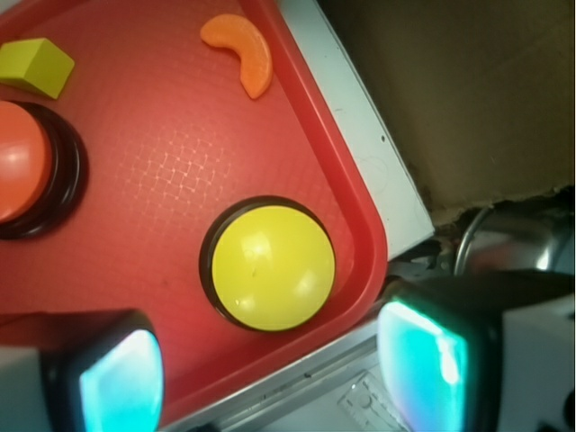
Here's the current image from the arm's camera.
Operator: Distance from camera to the point at (100,22): does it exceed 36 cm?
1) Yes 2) No
Robot: 2) No
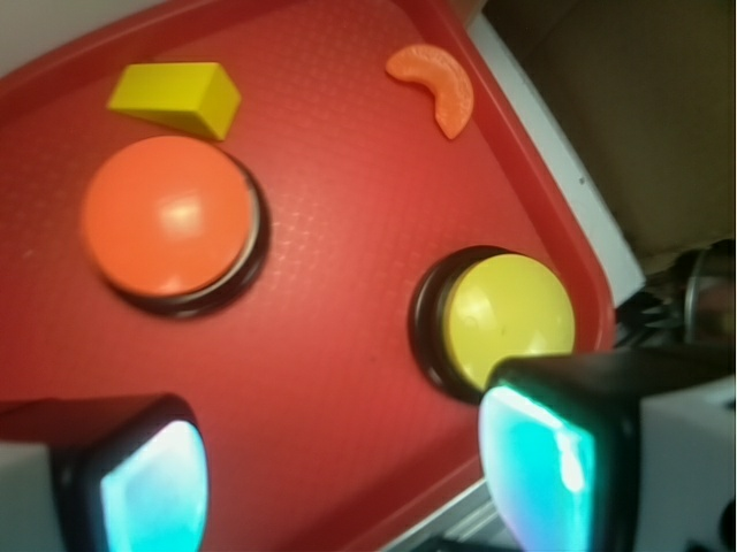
Operator: Distance from camera to the point at (42,67): does it exceed 11 cm?
1) Yes 2) No
Robot: 1) Yes
